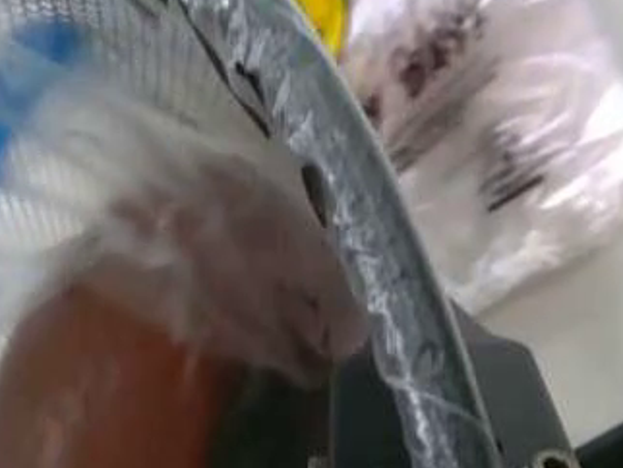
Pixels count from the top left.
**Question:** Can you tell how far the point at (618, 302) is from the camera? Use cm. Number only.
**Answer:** 42.2

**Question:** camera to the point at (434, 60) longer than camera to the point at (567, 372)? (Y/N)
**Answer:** N

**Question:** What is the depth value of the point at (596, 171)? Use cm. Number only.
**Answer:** 33.2

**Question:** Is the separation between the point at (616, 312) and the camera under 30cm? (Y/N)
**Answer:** N

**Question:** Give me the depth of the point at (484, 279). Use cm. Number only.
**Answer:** 38.4

